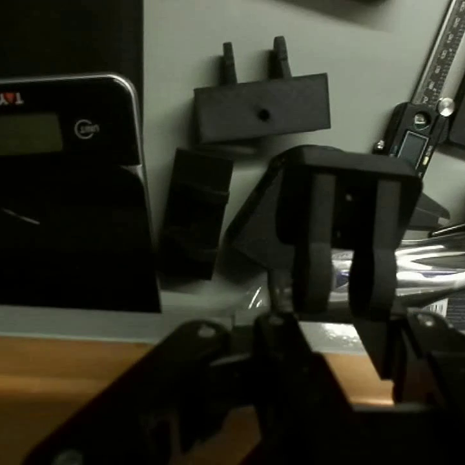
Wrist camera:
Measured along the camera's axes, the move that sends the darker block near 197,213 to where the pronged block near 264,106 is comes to 1.5in to the right, 2.3in up and 0.6in back.
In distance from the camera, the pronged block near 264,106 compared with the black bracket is farther.
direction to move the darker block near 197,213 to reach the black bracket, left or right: right
